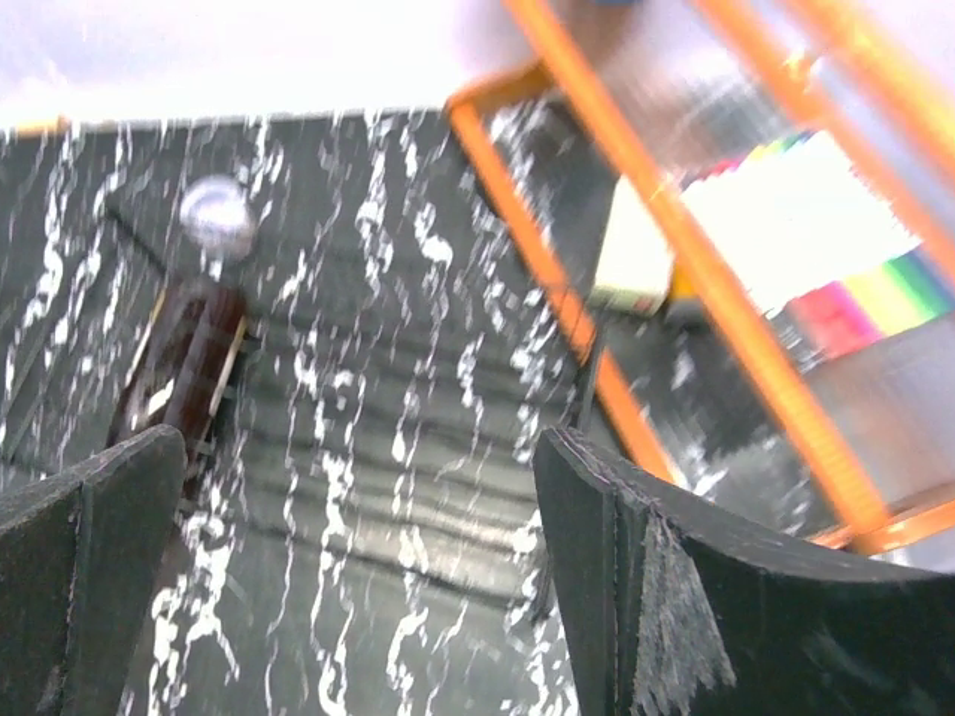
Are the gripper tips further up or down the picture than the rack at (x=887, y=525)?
up

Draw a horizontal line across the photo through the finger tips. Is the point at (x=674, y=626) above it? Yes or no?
no

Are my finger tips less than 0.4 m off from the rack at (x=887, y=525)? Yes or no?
yes

